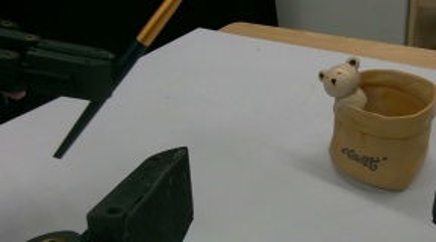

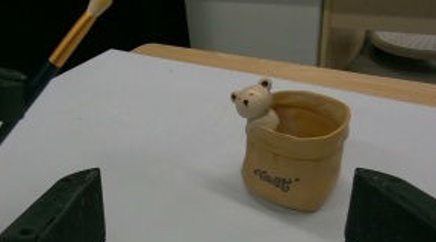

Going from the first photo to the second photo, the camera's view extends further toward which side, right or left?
right

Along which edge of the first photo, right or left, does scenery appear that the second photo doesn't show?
left

